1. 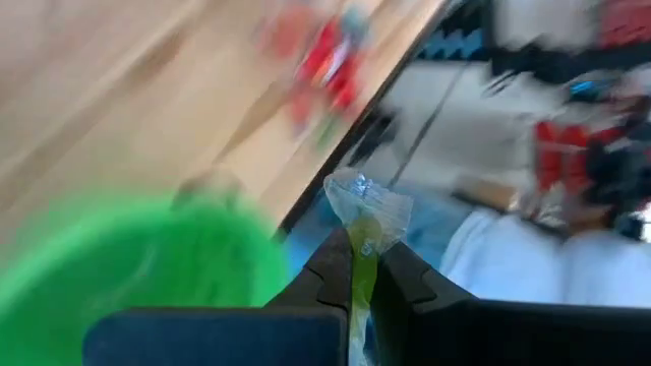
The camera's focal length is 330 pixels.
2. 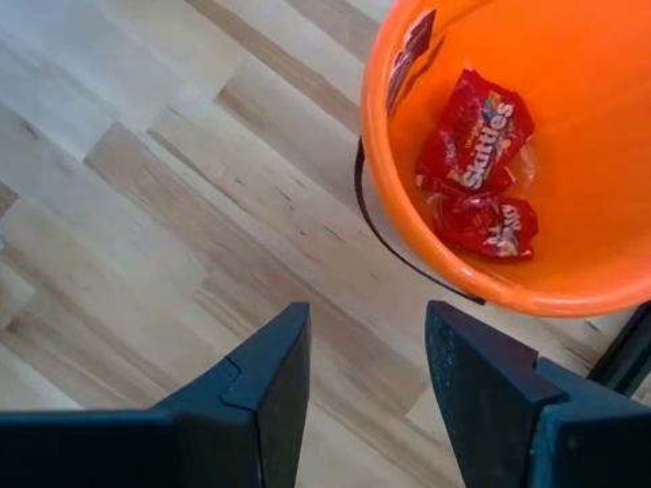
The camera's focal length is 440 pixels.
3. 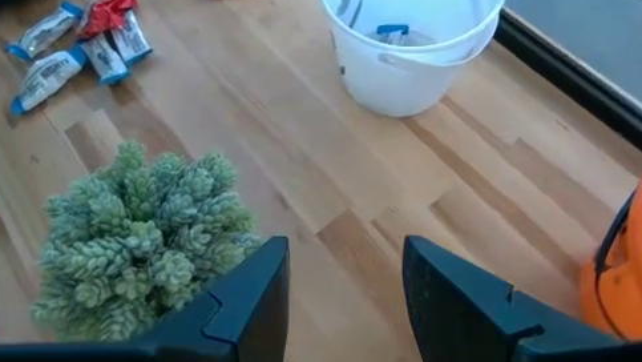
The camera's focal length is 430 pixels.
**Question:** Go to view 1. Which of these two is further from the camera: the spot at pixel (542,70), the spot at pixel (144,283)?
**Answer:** the spot at pixel (542,70)

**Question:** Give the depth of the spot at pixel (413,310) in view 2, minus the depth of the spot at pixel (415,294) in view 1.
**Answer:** 247 millimeters

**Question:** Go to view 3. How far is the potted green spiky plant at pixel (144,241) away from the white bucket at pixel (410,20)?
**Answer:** 340 millimeters

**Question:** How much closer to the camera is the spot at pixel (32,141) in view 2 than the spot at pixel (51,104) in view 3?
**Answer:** 141 millimeters

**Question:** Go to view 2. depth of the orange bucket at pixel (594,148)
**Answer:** 255 millimeters

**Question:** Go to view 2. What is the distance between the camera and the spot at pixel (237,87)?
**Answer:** 310 millimeters

